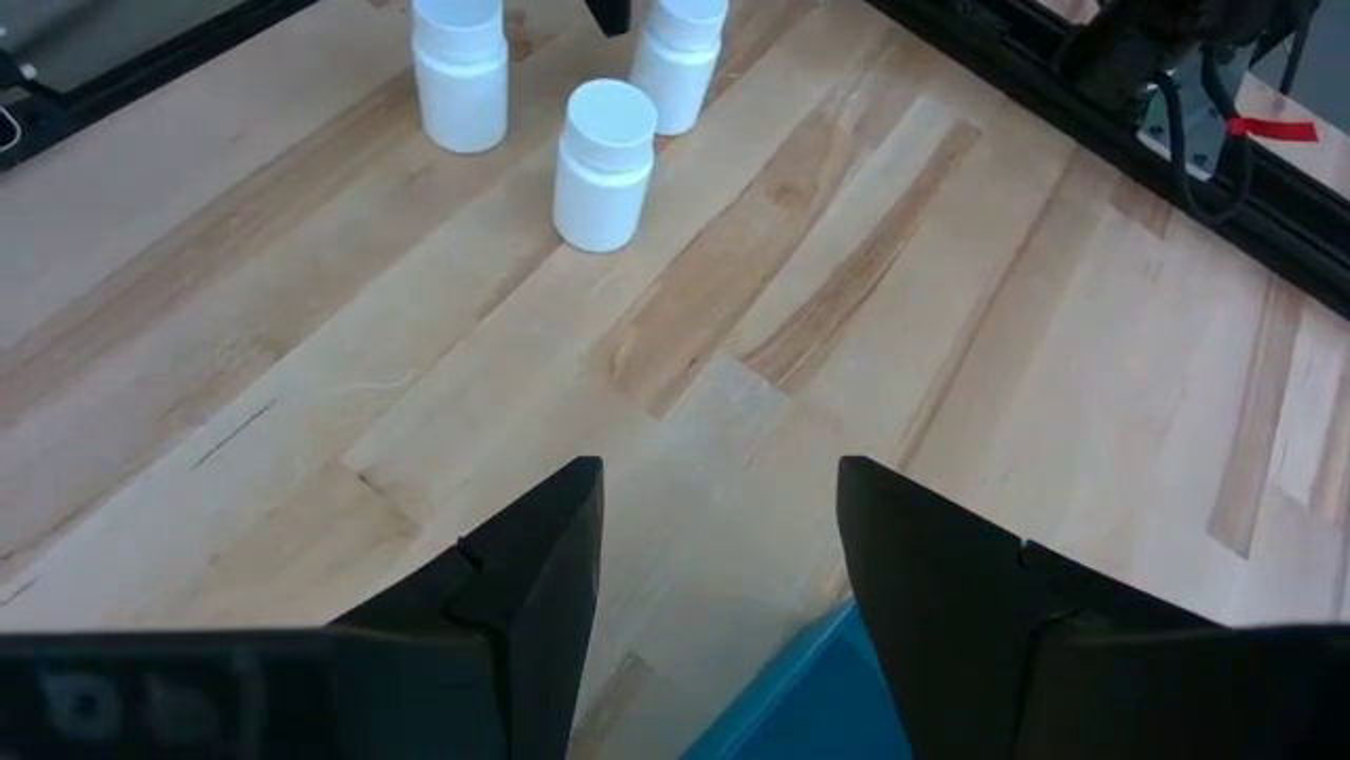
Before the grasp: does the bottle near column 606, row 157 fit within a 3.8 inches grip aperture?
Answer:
Yep
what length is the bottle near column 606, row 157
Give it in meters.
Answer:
Roughly 0.077 meters
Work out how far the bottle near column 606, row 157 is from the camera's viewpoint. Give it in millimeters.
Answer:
Roughly 270 millimeters
